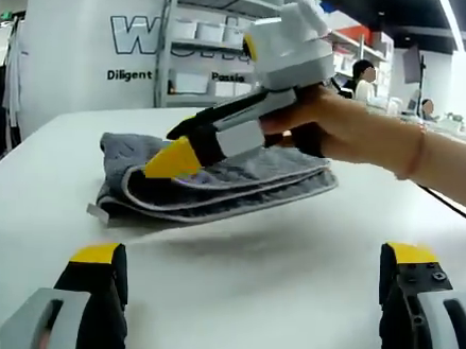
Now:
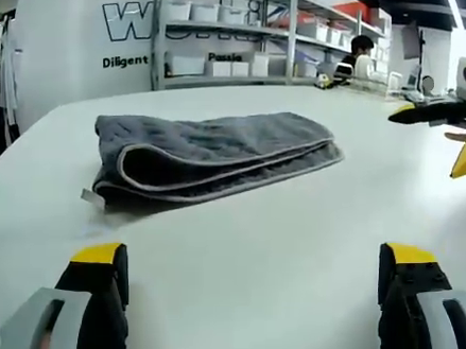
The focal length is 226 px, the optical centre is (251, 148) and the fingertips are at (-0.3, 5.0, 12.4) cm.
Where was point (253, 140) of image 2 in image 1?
[252, 166]
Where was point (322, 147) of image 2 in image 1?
[318, 174]
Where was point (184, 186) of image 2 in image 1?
[184, 207]
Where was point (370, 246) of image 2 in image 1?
[367, 267]
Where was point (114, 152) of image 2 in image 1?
[119, 171]
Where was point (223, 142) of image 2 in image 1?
[223, 167]
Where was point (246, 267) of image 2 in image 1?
[242, 285]
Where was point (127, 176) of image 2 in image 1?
[131, 195]
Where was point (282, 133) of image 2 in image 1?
[281, 159]
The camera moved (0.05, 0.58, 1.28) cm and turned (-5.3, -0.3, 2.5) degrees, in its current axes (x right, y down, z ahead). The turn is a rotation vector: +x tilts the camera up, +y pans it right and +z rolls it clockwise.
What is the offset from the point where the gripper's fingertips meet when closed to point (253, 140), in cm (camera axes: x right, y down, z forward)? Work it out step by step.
Match in image 1: (252, 166)
Lens distortion: small
Without the rotation = (252, 166) rotated by (5.3, 0.3, -2.5) degrees = (254, 145)
Disparity in y = 145 - 140 = 5 px, too small to triangulate
Depth by eye ≈ 29.6 cm
Right of the camera = (x - centre x) × depth / focal length = (253 - 251) × 29.6 / 226 = 0.3 cm
Down from the camera = (y - centre y) × depth / focal length = (140 - 148) × 29.6 / 226 = -1.0 cm
From the fingertips = (right, down, depth) - fingertips = (0.3, -1.0, 29.6) - (-0.3, 5.0, 12.4) = (0.6, -6.0, 17.2) cm
Is that point where the fingertips would close? no
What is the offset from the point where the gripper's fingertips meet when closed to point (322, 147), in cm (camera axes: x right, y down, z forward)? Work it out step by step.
Match in image 1: (318, 174)
Lens distortion: small
Without the rotation = (318, 174) rotated by (5.3, 0.3, -2.5) degrees = (320, 150)
Disparity in y = 150 - 147 = 3 px, too small to triangulate
Depth by eye ≈ 33.7 cm
Right of the camera ≈ 10.8 cm
Down from the camera ≈ -0.1 cm
From the fingertips = (right, down, depth) - fingertips = (10.8, -0.1, 33.7) - (-0.3, 5.0, 12.4) = (11.1, -5.1, 21.3) cm
Is that point where the fingertips would close? no
